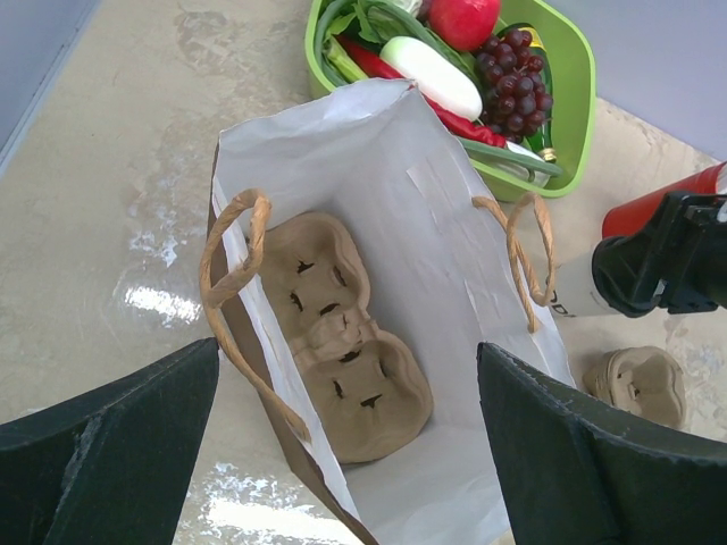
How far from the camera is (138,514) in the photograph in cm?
9.6

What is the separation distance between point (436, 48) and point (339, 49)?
11.6 cm

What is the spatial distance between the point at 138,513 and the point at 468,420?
0.260 metres

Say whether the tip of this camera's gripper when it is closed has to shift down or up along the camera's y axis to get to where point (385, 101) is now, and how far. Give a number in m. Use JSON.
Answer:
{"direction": "up", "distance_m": 0.119}

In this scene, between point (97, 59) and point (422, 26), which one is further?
point (422, 26)

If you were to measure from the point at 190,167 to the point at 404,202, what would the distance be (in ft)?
0.875

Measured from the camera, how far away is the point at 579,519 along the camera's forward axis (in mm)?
78

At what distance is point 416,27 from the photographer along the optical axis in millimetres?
487

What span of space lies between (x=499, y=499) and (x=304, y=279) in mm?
248

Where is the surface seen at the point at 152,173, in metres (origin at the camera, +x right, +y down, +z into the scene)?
(-0.215, -0.102, 0.435)

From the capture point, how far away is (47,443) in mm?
68

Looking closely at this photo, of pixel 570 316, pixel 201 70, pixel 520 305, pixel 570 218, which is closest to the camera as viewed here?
pixel 520 305

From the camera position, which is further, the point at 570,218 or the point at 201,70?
the point at 570,218

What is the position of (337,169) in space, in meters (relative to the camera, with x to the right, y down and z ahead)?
(-0.023, -0.075, 0.313)

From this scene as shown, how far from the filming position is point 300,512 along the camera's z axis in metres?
0.411

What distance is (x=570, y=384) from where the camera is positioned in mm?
228

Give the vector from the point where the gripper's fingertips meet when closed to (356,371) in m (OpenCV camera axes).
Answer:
(-0.005, 0.061, 0.246)

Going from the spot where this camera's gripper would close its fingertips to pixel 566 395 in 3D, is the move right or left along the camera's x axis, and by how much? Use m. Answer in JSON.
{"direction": "right", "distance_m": 0.051}

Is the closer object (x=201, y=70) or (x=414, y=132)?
(x=414, y=132)

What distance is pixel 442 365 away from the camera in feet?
1.084

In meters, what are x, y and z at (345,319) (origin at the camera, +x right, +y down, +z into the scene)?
(-0.020, 0.034, 0.351)

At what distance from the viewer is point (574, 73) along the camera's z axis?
58.8 centimetres

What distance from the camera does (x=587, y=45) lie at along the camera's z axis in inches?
22.81

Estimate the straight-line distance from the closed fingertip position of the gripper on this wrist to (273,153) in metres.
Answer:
0.132

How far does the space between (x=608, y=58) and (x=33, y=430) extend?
2.509 feet

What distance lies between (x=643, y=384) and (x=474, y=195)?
446mm

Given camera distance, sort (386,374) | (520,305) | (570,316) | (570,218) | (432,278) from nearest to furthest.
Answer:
(520,305), (432,278), (386,374), (570,316), (570,218)
